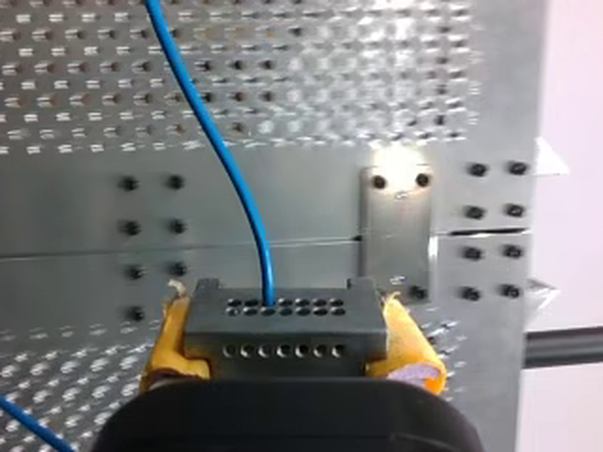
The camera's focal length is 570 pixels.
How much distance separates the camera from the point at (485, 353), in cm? About 43.1 centimetres.
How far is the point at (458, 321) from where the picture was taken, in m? About 0.424 metres.
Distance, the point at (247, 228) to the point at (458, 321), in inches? About 6.7 inches.
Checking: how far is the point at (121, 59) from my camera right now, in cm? About 36.2 centimetres.
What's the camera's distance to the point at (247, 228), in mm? About 391 millimetres.
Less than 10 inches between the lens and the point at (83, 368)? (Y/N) N.
